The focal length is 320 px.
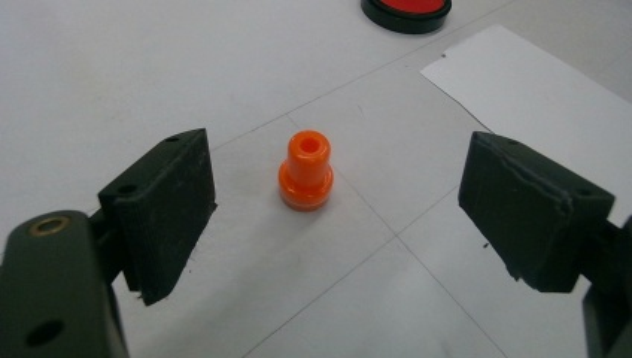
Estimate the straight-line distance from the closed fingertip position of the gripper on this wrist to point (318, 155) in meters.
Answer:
0.03

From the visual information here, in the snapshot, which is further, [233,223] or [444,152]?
[444,152]

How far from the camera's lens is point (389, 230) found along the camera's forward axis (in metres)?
0.15

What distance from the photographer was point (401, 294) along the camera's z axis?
0.14m

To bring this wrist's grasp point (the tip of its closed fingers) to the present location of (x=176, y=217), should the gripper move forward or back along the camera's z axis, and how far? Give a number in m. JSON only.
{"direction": "back", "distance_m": 0.028}

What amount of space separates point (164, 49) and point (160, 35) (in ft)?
0.06

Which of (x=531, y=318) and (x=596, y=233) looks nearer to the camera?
(x=596, y=233)

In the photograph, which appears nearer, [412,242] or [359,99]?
[412,242]

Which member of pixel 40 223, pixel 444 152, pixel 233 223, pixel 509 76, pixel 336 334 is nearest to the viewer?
pixel 40 223

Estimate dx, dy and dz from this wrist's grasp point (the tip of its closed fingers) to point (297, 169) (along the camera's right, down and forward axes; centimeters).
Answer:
(-1.3, 0.0, 3.0)

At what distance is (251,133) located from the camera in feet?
0.58

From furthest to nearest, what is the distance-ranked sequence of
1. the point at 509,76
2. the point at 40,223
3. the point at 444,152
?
the point at 509,76 → the point at 444,152 → the point at 40,223

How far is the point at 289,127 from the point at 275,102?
0.02 metres

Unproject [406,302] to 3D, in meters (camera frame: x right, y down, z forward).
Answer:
(0.039, 0.053, 0.139)

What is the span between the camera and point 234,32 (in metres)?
0.22

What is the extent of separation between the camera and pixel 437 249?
152 mm

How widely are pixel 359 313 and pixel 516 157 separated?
8.7cm

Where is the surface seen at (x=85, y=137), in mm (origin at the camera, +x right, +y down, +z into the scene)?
(-120, -22, 167)

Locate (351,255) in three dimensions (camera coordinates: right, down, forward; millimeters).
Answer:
(16, 35, 147)

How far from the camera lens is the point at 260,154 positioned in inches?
6.75

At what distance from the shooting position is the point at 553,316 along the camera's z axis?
0.14m

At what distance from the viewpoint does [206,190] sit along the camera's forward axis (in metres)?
0.10

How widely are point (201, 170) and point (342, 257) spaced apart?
7.8 centimetres

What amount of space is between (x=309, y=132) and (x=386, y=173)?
0.184ft

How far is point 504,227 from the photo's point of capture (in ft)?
0.27

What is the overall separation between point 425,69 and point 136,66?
18.6cm

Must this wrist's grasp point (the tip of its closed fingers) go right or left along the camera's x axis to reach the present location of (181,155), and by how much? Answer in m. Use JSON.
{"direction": "left", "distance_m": 0.040}
